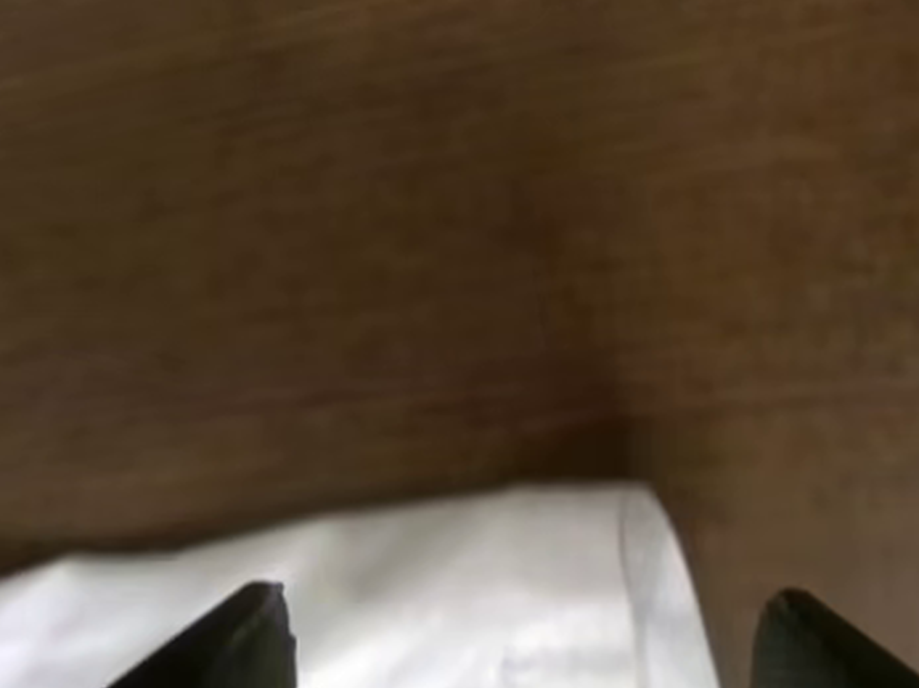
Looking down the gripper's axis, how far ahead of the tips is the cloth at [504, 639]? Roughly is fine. Approx. 0.03 metres
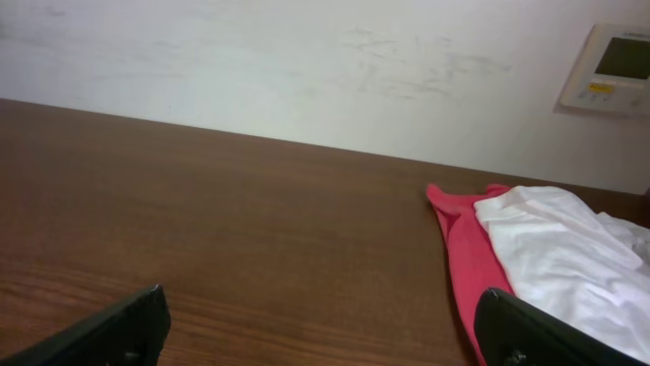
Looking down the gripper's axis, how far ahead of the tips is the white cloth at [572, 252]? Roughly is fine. Approx. 0.24 metres
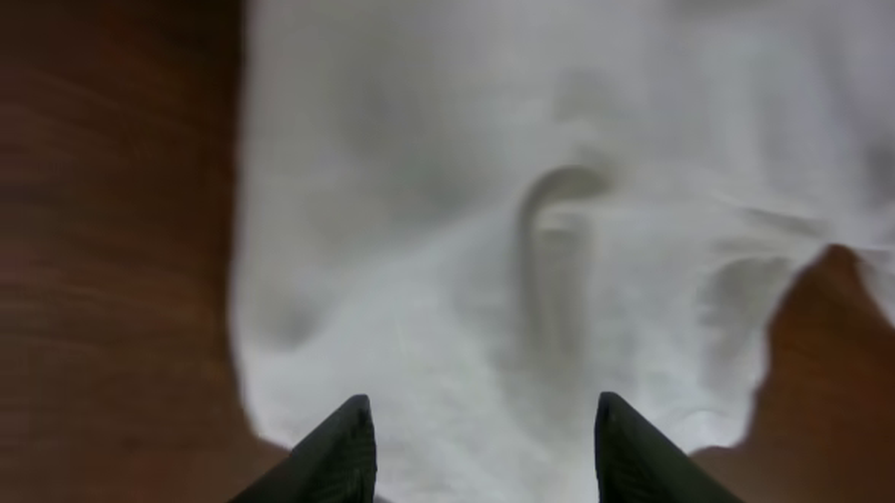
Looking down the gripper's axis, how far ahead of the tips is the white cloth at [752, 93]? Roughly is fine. Approx. 0.08 metres
